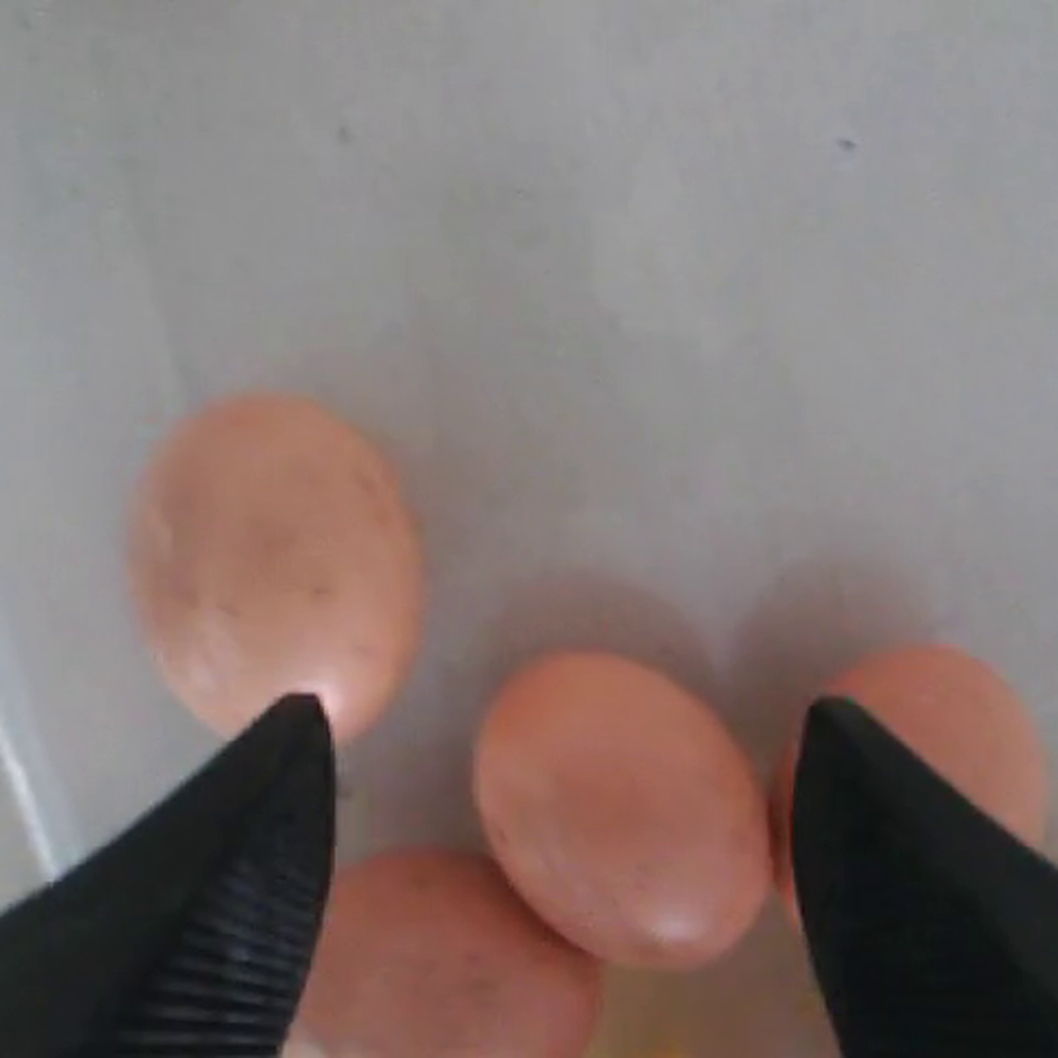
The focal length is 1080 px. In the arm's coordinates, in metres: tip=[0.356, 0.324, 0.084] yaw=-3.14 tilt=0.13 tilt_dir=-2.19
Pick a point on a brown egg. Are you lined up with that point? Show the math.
Brown egg: pixel (618, 794)
Spot straight below the gripper: (535, 554)
Offset right in the image ≈ 0.011 m
Offset up in the image ≈ -0.026 m
Image right, in the arm's axes = (cos(yaw), sin(yaw)) = (cos(-3.14), sin(-3.14)) = (-1.000, -0.002)
Image up, in the arm's axes = (-sin(yaw), cos(yaw)) = (0.002, -1.000)
Move = offset right × image right + offset up × image up = 0.011 × (-1.000, -0.002) + (-0.026) × (0.002, -1.000) = (-0.011, 0.026) m
Target = tip + move = (0.356, 0.324) + (-0.011, 0.026) = (0.345, 0.350) m
Distance to move = √((-0.011)² + 0.026²) = 0.028 m
Lined up (within 0.02 m)? 0.028 ≥ 0.02, so no
